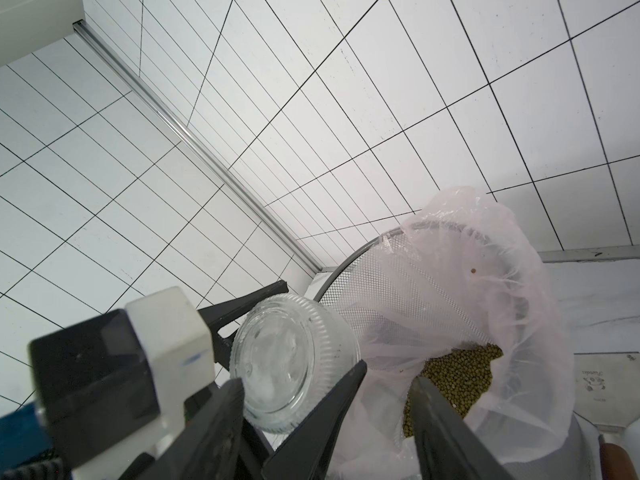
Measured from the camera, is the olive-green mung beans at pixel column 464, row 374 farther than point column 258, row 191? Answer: no
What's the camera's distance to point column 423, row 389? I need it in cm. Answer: approximately 8.8 cm
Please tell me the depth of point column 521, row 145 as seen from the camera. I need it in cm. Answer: approximately 37.0 cm
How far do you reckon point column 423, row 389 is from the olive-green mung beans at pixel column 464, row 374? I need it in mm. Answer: approximately 347 mm
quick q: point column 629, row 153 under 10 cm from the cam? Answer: no
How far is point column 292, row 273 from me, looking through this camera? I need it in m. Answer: approximately 0.997 m
